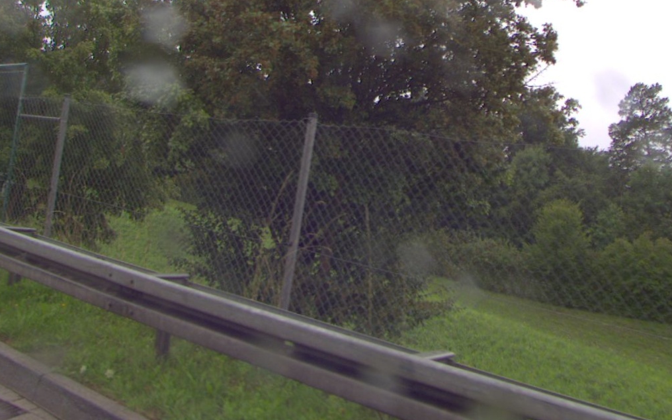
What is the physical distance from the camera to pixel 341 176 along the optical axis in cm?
1086

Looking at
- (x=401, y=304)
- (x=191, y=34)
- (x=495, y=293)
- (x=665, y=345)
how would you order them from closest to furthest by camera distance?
(x=191, y=34)
(x=401, y=304)
(x=665, y=345)
(x=495, y=293)

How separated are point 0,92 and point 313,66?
55.6ft

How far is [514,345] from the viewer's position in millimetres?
31365

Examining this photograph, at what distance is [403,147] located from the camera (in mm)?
13136

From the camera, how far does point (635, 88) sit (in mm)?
64071

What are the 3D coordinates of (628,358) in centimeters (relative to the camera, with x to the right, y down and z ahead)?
(1427, 694, 3181)

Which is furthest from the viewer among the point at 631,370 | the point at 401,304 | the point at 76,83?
the point at 631,370

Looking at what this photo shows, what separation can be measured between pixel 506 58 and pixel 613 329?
3154 cm

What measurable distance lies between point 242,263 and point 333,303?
2552 millimetres

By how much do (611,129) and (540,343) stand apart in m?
41.0

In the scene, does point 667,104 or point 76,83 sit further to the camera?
point 667,104

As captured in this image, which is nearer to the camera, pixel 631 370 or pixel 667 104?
pixel 631 370

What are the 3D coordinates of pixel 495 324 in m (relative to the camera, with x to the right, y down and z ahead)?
(8.24, 5.66, 33.62)

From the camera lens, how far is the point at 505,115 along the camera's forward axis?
10241 millimetres

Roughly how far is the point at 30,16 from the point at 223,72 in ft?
47.9

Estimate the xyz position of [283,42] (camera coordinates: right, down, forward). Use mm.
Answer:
(-577, -1804, 7221)

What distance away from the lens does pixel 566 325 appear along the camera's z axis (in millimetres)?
37297

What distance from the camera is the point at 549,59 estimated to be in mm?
9068

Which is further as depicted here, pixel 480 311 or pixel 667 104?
pixel 667 104

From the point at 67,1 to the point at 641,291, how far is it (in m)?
32.8

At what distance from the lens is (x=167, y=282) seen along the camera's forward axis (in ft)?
135

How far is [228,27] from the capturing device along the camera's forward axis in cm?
748
